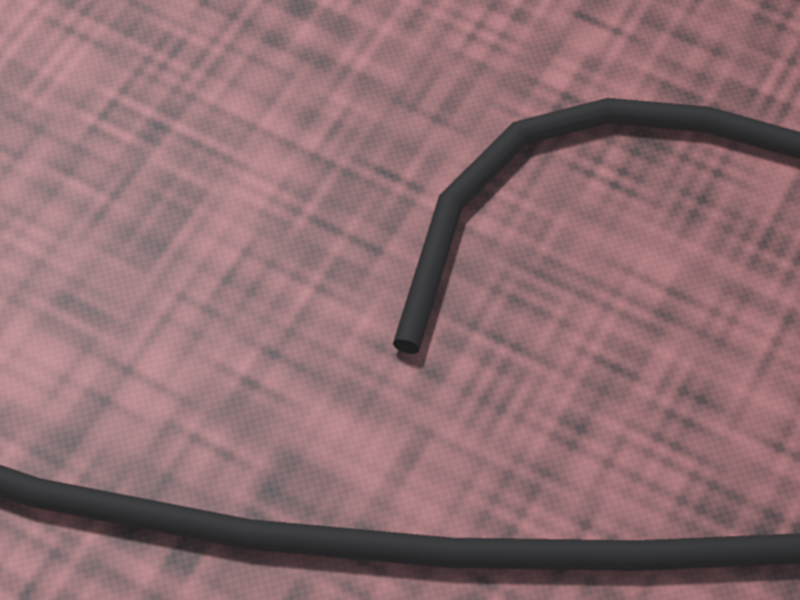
Operator: What's the depth of the point at column 376, row 116 in this frame? Round it.
Robot: Roughly 43 cm.
Operator: Guess how far the point at column 568, row 19 is from the lens. Round it.
Robot: Estimated at 45 cm.
Operator: How far is the point at column 268, row 505 from where the picture was taken? Round it.
Robot: The depth is 38 cm.
Operator: What is the distance between the camera and the point at column 689, row 130? Round it.
Robot: Somewhere near 43 cm.
Operator: Give an estimate of the distance between the point at column 85, row 511 and the point at column 689, row 130. Round it.
Robot: They're about 17 cm apart.
Operator: how far is it the point at column 376, row 116 to the point at column 721, row 45
Round it.
Robot: Straight line: 9 cm.
Operator: Let me know the depth of the point at column 518, row 147. Round it.
Robot: Close to 42 cm.
Operator: Find the depth of the point at column 85, row 511. Round it.
Robot: The depth is 38 cm.
